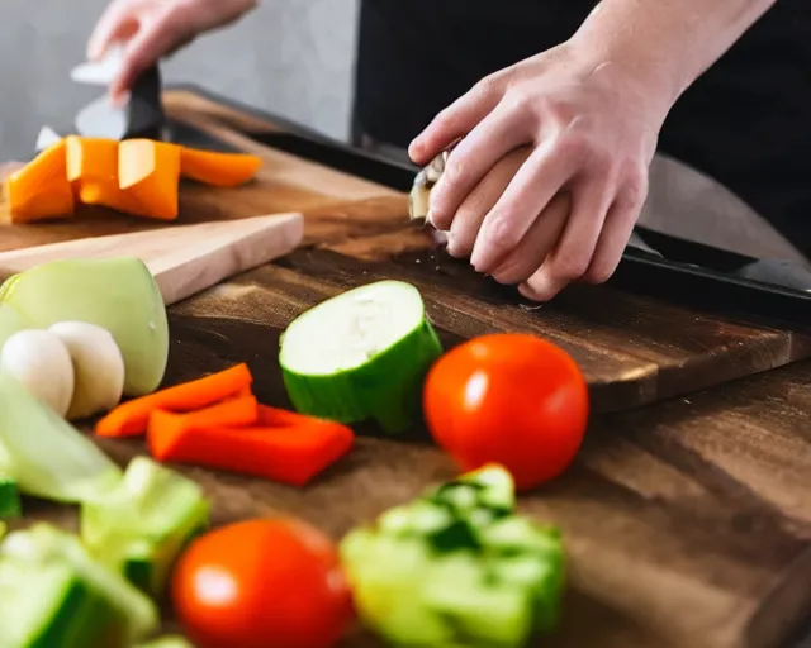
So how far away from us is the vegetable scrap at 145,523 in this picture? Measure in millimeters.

544 mm

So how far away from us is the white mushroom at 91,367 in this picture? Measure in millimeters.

642 mm

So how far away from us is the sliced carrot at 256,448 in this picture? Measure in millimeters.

613 mm

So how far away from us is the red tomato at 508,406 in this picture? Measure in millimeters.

598 mm

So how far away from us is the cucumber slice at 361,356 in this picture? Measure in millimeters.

637 mm

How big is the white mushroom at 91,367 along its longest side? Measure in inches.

1.4 in

